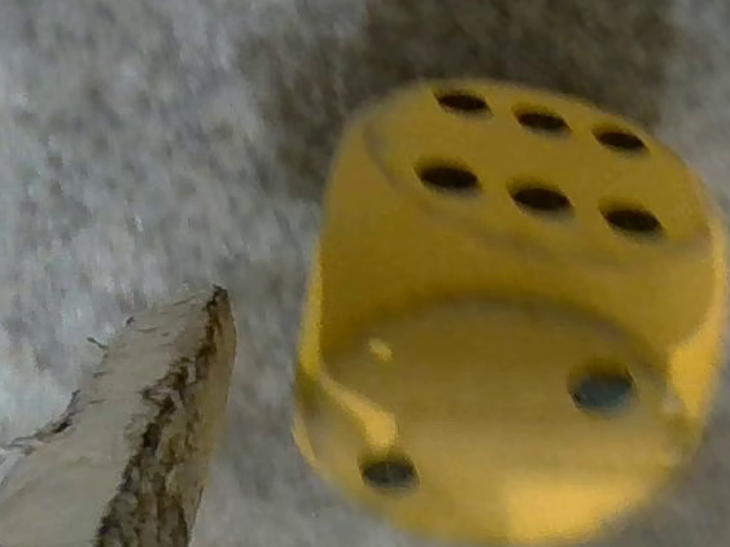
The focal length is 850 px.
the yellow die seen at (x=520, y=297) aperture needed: 5.1 cm
